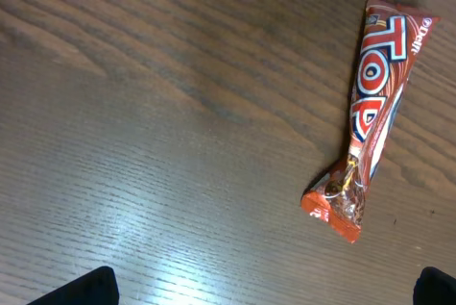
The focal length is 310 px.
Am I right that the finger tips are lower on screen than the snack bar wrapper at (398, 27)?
Yes.

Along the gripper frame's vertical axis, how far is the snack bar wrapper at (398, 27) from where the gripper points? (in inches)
The TCP, moving up or down in gripper coordinates to center on the snack bar wrapper at (398, 27), needs to go 3 inches up.

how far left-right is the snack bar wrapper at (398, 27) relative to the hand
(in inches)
For the snack bar wrapper at (398, 27): 4 inches to the right.

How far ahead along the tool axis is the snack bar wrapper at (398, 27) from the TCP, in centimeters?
Estimated 16 centimeters.

